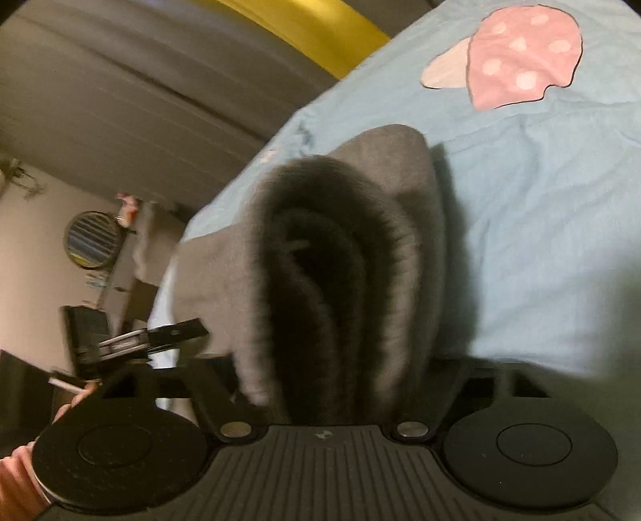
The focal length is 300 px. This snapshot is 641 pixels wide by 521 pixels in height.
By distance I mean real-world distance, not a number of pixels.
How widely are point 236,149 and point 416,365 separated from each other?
1.446 meters

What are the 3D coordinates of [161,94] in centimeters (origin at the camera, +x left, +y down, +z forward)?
(74.7, -80.8, 101.8)

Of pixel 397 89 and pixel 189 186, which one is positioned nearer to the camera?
pixel 397 89

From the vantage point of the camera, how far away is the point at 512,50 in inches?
5.14

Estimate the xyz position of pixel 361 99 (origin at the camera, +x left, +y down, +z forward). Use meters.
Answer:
(-0.039, -0.194, 0.291)

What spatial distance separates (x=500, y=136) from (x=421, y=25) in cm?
26.6

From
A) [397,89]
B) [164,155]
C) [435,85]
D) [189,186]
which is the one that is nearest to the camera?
[435,85]

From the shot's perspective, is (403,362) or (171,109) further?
(171,109)

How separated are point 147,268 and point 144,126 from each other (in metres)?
0.806

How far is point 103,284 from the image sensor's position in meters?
1.723

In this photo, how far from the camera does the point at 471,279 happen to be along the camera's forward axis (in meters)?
0.125

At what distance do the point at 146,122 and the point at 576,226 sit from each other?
1.631 m

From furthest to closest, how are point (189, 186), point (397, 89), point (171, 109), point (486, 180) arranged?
point (189, 186), point (171, 109), point (397, 89), point (486, 180)

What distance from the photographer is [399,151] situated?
14.7 cm

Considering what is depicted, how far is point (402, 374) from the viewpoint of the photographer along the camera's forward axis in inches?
3.71

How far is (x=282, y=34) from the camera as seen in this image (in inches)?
32.67

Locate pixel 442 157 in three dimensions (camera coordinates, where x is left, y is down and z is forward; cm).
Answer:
(-7.1, -7.2, 16.5)

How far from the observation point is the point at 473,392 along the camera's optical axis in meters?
0.073

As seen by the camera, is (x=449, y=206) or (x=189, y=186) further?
(x=189, y=186)

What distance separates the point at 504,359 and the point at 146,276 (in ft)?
5.945

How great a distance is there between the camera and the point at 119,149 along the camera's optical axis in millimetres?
1299

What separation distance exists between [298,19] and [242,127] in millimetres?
569

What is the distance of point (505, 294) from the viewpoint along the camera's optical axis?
0.358 feet
